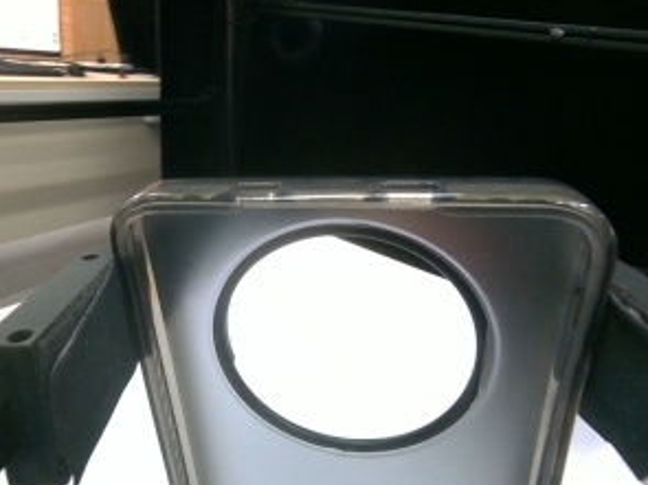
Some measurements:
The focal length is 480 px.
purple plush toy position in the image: can't see any purple plush toy
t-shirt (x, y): not visible
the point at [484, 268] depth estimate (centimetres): 7.8
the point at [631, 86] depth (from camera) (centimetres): 106.8
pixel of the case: [532, 332]
